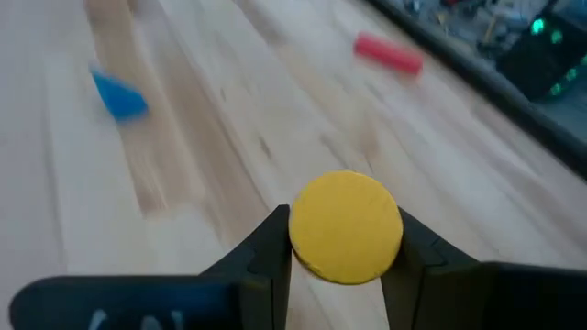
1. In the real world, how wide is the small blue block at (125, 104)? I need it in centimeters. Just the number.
2.4
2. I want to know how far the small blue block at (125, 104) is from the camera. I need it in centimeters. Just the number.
24.2
